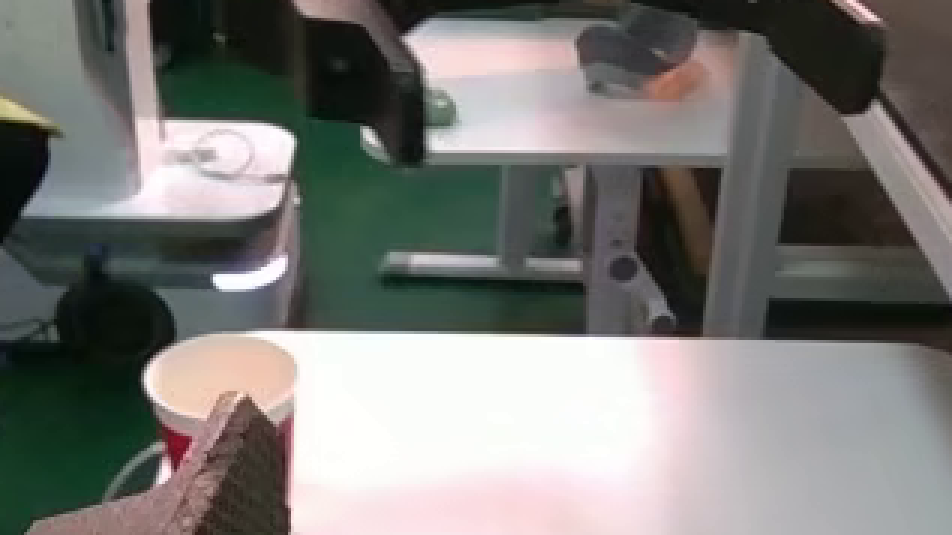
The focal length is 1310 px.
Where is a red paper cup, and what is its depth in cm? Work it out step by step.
Position in the image: (229, 362)
Edges: (150, 401), (291, 390)
Apparent size = √((291 - 150)² + (401 - 390)²) = 141 px
Real size ≈ 7.5 cm
Depth = focal length × real size / apparent size = 1310 × 7.5 / 141 = 69.7 cm
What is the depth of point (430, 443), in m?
0.807
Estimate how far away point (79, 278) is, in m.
2.207
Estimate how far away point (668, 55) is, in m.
1.499
